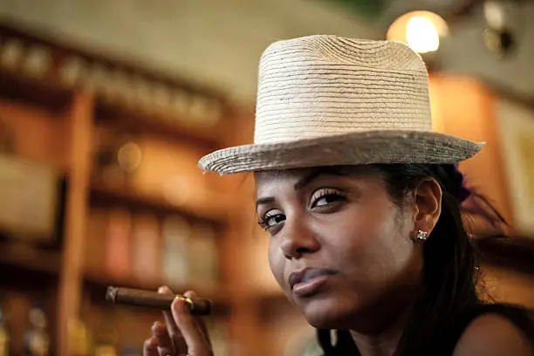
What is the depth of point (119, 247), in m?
3.006
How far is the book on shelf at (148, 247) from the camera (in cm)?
309.8
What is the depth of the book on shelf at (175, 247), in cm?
322.9
